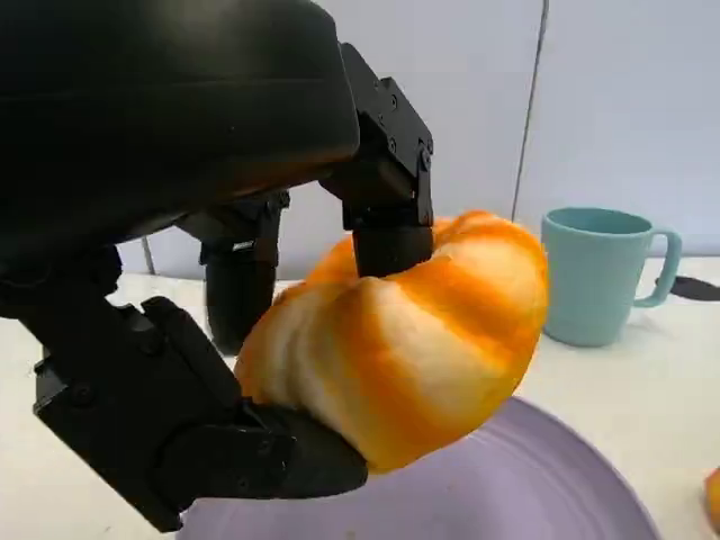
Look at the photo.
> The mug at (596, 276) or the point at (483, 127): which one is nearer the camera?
the mug at (596, 276)
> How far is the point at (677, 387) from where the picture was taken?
31 cm
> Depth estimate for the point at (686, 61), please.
42 cm
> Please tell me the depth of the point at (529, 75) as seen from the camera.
42 cm
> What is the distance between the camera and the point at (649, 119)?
45 cm
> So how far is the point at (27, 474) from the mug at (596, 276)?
39 cm
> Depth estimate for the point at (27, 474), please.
24 cm
